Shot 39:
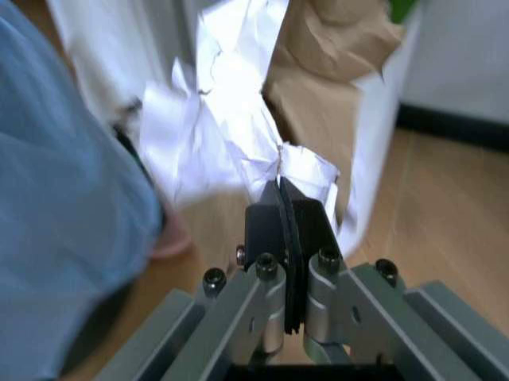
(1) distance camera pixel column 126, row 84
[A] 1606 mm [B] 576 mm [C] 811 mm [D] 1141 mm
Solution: B
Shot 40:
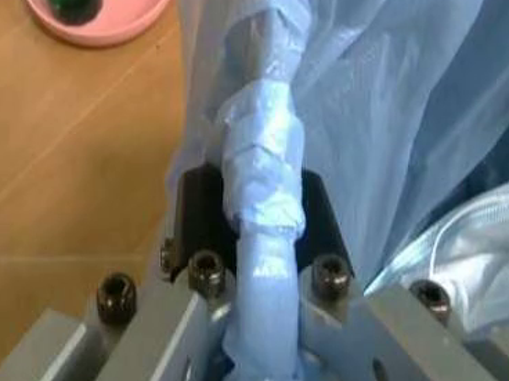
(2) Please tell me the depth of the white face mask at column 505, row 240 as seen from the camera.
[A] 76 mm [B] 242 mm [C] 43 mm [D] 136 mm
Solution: B
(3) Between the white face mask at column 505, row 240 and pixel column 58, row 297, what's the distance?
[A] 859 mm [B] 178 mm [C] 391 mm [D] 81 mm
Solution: C
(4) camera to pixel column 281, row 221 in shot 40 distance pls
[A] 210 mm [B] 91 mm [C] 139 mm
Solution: B
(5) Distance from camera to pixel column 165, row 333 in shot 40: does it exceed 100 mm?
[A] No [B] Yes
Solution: A
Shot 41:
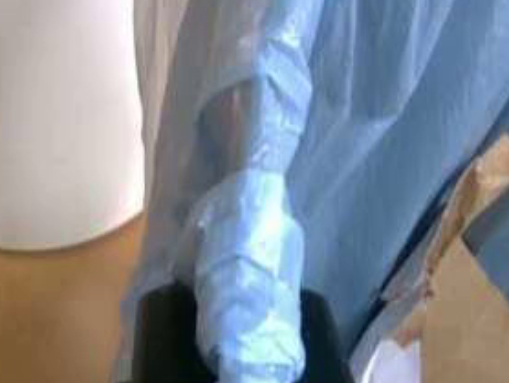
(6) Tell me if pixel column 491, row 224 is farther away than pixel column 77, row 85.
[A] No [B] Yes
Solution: A
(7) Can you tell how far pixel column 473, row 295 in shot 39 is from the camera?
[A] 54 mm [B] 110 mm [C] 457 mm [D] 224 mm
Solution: C
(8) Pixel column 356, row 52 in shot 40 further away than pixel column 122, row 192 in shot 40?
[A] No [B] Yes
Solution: A
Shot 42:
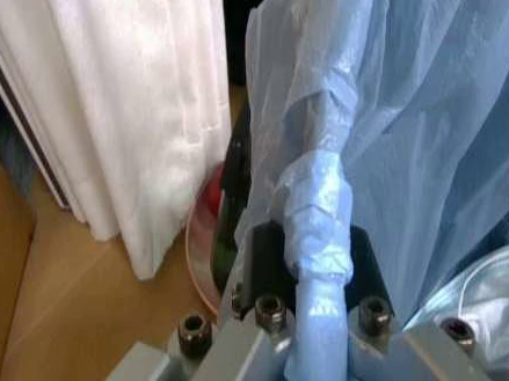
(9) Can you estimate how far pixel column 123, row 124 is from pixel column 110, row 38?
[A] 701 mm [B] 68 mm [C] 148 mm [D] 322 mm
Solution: B
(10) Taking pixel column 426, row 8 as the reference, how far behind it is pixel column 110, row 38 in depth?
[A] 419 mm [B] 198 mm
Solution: B
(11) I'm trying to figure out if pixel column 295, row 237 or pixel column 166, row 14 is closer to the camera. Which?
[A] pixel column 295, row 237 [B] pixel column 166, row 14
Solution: A
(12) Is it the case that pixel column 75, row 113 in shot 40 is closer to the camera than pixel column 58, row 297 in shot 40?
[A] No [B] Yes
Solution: A
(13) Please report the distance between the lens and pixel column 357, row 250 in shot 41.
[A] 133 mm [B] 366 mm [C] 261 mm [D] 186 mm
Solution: D
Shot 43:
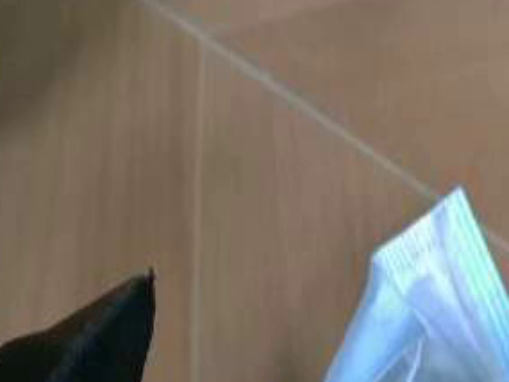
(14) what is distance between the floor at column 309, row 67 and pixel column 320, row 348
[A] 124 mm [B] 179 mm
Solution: A
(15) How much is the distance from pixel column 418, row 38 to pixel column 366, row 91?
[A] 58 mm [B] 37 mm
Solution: B
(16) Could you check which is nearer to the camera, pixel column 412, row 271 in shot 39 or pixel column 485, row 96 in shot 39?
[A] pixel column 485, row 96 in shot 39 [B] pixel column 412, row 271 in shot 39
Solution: B
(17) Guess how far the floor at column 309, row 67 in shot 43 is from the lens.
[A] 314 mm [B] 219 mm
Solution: A
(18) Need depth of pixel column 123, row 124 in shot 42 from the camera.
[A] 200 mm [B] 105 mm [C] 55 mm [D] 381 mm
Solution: D
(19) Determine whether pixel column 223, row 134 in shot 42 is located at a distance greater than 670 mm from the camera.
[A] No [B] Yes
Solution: A
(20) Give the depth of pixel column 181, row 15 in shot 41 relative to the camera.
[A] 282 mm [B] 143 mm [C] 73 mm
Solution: B
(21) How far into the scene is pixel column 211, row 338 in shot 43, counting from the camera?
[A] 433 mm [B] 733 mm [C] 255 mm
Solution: C
